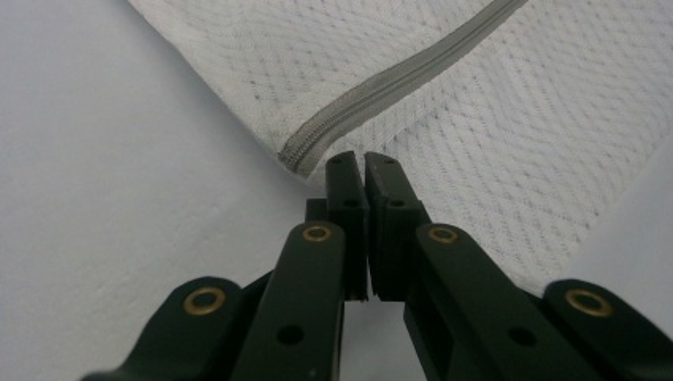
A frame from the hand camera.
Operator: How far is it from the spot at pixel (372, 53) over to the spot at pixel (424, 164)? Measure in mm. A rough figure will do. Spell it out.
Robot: Fifty-three millimetres
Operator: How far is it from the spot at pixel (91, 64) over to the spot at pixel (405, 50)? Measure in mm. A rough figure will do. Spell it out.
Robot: One hundred thirty-two millimetres
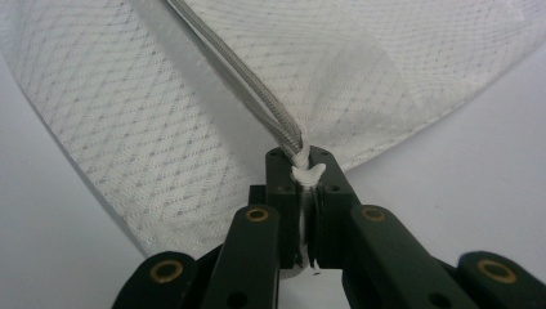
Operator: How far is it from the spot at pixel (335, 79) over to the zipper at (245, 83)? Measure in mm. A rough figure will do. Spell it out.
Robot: Fifty-six millimetres
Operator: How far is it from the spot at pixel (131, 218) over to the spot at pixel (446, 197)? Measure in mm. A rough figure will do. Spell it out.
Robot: One hundred forty-eight millimetres
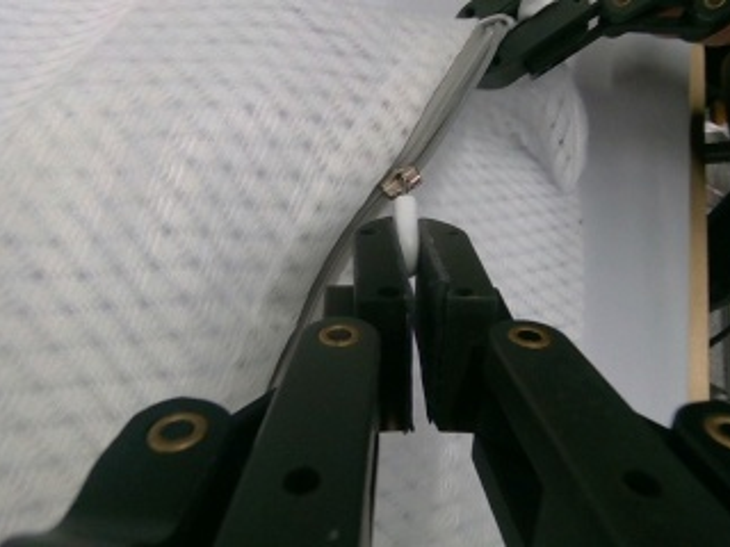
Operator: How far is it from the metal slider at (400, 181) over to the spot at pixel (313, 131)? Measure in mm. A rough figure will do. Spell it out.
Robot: Thirty-one millimetres
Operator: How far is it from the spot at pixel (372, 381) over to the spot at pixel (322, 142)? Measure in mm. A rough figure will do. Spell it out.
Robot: One hundred millimetres
